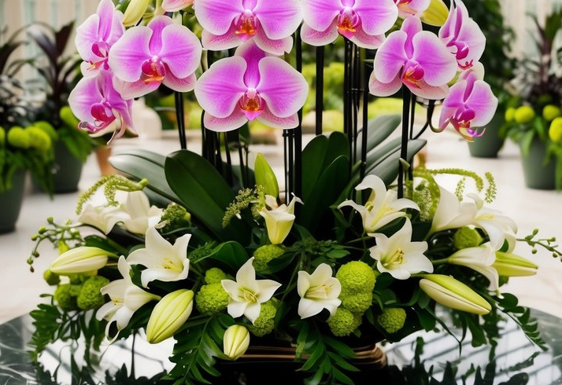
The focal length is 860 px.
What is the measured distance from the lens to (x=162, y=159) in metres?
1.55

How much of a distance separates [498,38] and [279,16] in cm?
1015

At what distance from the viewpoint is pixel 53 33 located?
6.35 meters

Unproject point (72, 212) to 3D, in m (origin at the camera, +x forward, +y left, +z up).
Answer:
(6.03, 1.46, -0.14)

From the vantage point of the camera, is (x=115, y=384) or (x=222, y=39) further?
(x=115, y=384)

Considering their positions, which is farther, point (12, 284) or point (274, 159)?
point (274, 159)

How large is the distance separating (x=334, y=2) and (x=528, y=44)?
38.1 feet

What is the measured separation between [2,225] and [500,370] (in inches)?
175

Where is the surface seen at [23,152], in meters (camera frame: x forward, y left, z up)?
(5.14, 1.55, 0.24)

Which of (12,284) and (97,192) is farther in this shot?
(97,192)

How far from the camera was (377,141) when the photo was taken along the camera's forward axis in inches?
61.9

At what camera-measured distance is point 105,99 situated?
1265mm

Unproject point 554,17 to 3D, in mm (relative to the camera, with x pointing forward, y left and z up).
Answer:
(6884, -2213, 1417)

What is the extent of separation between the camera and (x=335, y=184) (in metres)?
1.34

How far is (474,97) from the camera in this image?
127 cm

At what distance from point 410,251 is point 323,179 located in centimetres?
17

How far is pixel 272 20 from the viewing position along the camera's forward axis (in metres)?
1.11

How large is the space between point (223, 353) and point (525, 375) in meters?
0.50

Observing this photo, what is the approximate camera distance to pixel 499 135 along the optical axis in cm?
791

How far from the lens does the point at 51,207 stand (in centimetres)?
624

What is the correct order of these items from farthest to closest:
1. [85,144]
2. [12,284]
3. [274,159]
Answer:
1. [274,159]
2. [85,144]
3. [12,284]

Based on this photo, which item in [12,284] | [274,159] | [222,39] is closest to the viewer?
[222,39]

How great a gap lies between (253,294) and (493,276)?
1.20 feet
